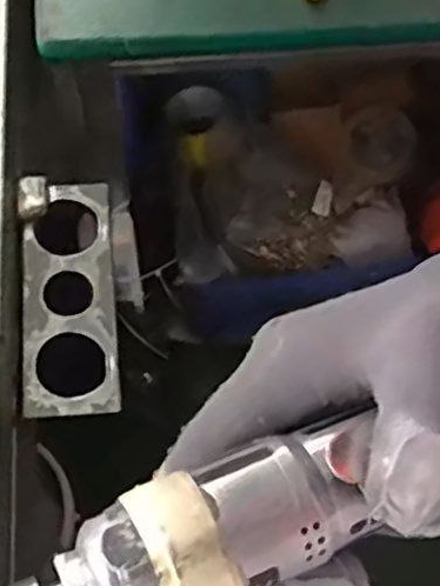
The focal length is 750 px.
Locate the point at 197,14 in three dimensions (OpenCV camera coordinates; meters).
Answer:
(-0.015, -0.179, 0.501)

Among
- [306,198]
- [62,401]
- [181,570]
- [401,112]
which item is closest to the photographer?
[181,570]

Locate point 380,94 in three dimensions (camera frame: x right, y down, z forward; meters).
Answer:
(0.211, -0.259, 1.019)

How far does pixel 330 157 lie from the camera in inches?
42.92

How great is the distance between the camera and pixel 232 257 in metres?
0.963

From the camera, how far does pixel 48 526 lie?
34.28 inches

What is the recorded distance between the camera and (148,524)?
0.660 ft

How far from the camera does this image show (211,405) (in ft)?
0.788

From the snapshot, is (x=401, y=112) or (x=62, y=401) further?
(x=401, y=112)

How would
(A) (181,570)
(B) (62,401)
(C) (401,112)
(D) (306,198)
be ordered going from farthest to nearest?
1. (C) (401,112)
2. (D) (306,198)
3. (B) (62,401)
4. (A) (181,570)

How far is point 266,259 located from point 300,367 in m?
0.717

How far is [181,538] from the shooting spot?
19.8cm

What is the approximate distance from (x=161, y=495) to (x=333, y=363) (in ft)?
0.212

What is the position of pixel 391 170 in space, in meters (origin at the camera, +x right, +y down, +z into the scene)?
(0.238, -0.169, 1.069)

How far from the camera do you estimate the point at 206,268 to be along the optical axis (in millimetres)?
920

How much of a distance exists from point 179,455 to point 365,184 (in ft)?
2.966

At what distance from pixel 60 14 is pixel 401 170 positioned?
67.4cm

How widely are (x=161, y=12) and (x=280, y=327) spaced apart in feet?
1.069

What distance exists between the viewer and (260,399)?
236mm

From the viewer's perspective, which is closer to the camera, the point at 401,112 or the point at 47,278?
the point at 47,278

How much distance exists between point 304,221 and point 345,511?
742 mm

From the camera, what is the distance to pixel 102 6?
1.628 ft
